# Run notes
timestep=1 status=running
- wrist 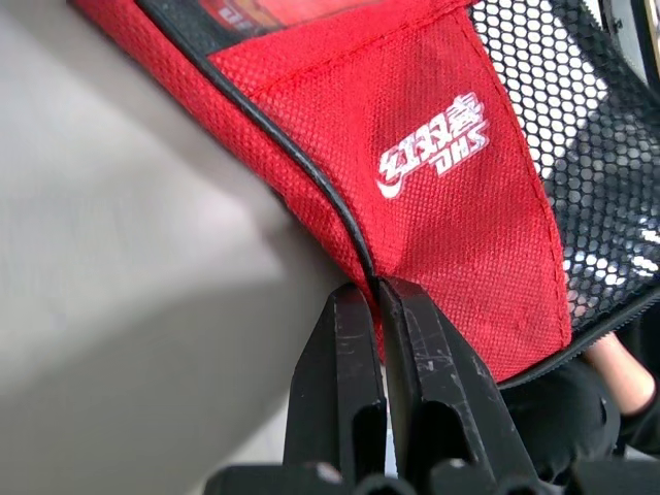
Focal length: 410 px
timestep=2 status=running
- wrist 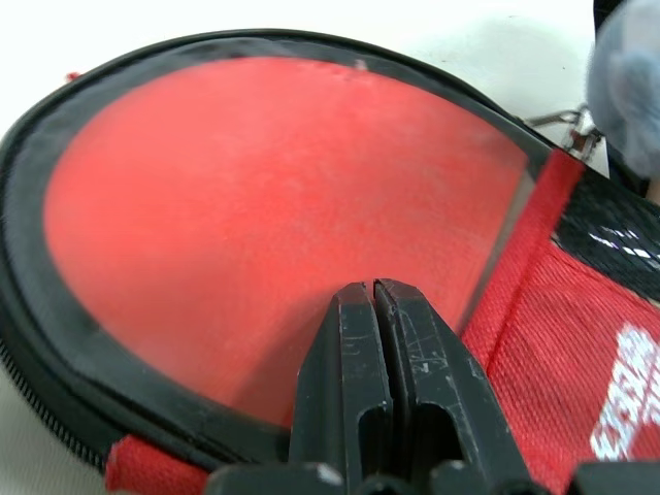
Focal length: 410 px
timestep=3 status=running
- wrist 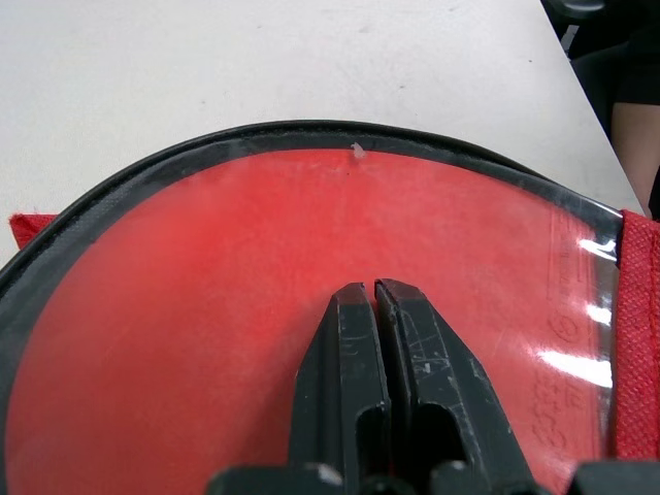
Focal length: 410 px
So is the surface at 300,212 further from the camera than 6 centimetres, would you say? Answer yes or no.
Yes
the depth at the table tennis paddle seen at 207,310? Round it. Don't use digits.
Eleven centimetres
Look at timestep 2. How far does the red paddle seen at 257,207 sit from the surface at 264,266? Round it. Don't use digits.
Two centimetres
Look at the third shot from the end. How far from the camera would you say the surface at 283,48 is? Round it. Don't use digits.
Nine centimetres
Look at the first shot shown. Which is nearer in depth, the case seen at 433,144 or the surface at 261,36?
The surface at 261,36
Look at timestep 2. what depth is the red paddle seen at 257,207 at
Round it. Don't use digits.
Twelve centimetres
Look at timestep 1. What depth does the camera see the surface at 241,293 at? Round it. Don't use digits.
Ten centimetres
